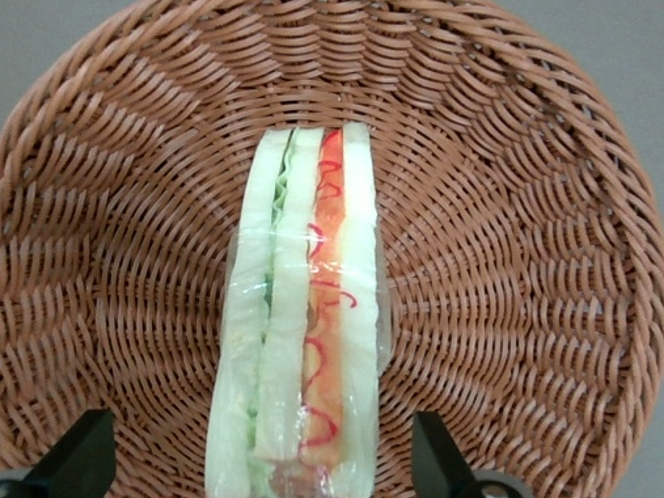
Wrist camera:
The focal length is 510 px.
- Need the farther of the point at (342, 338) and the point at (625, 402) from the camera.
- The point at (625, 402).
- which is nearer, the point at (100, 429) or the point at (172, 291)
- The point at (100, 429).
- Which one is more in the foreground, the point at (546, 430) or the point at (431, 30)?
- The point at (431, 30).
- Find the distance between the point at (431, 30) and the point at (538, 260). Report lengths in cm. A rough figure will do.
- Around 12 centimeters.
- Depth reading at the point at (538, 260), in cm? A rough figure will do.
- Around 25 centimeters.
